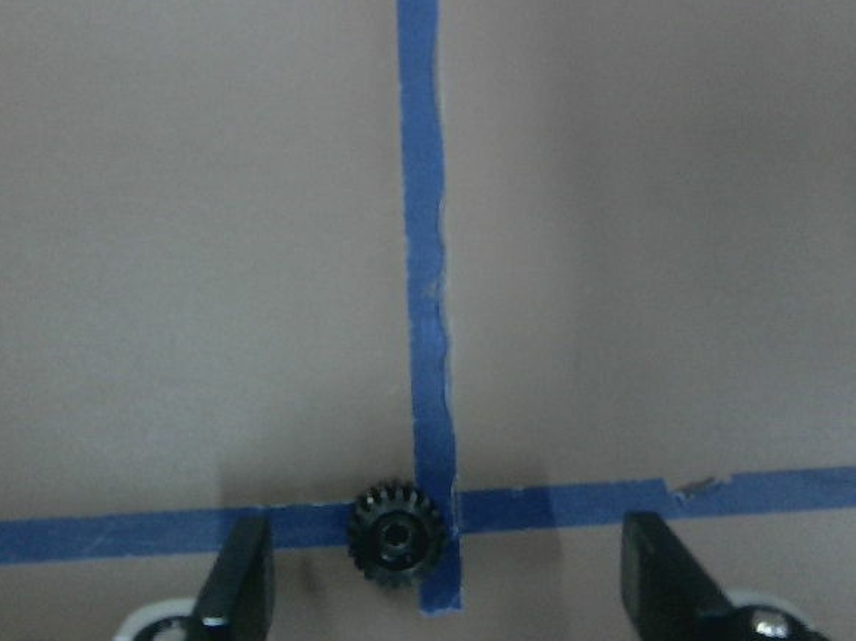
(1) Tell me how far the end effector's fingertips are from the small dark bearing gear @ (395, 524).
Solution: 15 mm.
